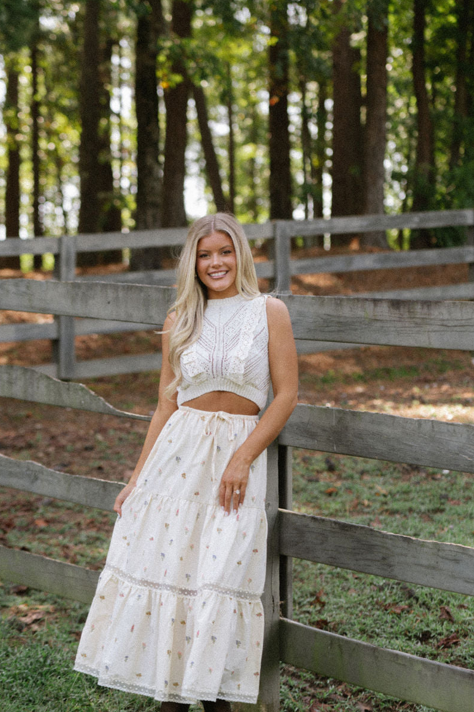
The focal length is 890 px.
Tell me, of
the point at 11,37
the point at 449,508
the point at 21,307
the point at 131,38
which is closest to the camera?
the point at 21,307

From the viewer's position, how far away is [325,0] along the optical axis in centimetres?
1180

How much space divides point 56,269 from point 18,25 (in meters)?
5.71

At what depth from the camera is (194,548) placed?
315 centimetres

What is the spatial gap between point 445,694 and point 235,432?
1.15 m

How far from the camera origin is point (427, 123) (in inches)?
612

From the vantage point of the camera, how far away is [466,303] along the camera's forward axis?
300 centimetres

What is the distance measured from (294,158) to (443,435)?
3617 centimetres

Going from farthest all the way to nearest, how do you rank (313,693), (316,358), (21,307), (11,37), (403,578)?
(11,37) → (316,358) → (21,307) → (313,693) → (403,578)

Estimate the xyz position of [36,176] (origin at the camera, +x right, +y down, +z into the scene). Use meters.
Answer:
(-5.55, -4.96, 24.41)

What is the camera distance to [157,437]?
3.38m

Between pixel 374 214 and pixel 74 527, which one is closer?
pixel 74 527

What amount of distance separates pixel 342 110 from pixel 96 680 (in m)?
15.2

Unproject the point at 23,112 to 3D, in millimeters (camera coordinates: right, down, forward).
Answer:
(-6598, -7530, 27249)

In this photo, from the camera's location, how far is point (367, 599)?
4500mm

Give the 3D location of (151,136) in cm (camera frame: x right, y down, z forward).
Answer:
(-117, -300, 1208)

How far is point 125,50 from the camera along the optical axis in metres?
27.3

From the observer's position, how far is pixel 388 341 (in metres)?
3.20

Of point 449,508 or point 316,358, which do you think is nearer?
point 449,508

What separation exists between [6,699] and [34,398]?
4.78ft

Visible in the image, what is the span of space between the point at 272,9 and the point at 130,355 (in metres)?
5.41

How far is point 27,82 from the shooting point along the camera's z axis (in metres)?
30.0

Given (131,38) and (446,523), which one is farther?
(131,38)
